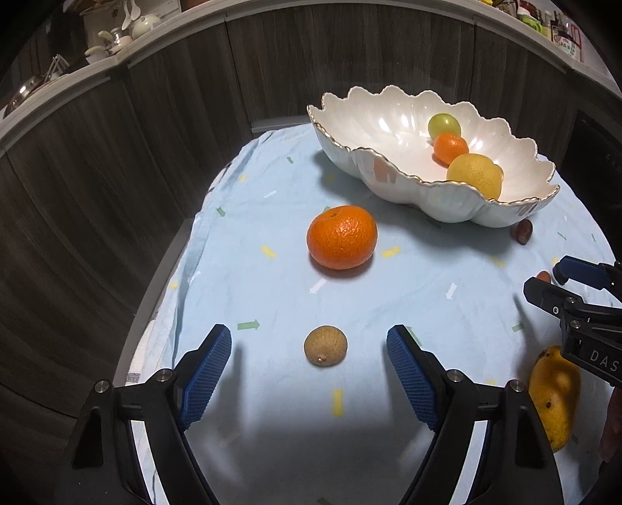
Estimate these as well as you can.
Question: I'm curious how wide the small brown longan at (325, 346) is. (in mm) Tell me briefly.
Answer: In reality, the small brown longan at (325, 346) is 23 millimetres wide.

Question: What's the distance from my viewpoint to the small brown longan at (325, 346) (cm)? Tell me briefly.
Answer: The small brown longan at (325, 346) is at a depth of 11.8 centimetres.

